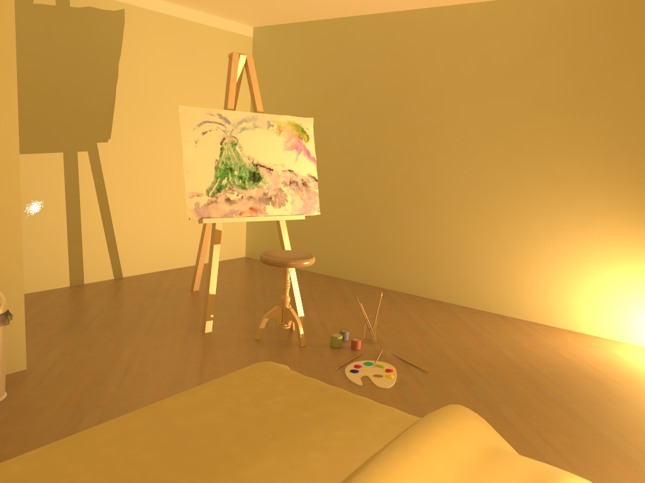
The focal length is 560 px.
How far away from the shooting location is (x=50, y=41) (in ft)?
13.6

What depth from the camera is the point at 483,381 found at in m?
3.10

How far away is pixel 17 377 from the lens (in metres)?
2.82

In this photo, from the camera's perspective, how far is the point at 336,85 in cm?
517

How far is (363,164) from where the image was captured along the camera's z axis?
16.7ft

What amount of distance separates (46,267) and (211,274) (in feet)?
5.22

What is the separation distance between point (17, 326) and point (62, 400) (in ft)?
1.73

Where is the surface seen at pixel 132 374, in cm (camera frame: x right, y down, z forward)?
(-100, 70, 293)

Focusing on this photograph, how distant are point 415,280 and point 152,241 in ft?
7.88

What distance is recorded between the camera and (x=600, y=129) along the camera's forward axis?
388 centimetres

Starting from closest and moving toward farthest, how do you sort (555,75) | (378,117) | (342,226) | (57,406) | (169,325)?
(57,406), (169,325), (555,75), (378,117), (342,226)

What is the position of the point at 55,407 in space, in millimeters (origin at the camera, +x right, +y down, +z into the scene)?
(-1209, 753, 2526)

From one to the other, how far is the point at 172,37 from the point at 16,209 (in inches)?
109

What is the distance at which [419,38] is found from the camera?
4621 mm

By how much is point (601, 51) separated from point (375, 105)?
182 cm

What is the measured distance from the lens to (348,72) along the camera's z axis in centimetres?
508

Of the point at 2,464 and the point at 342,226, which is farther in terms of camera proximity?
the point at 342,226

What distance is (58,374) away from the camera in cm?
287

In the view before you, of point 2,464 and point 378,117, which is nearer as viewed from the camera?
point 2,464

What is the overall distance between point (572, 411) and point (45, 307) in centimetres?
344

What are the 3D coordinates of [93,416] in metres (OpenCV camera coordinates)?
(-1.01, 0.77, 2.47)

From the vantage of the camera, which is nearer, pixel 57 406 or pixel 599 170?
pixel 57 406

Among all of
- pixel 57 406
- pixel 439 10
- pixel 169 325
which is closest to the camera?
pixel 57 406
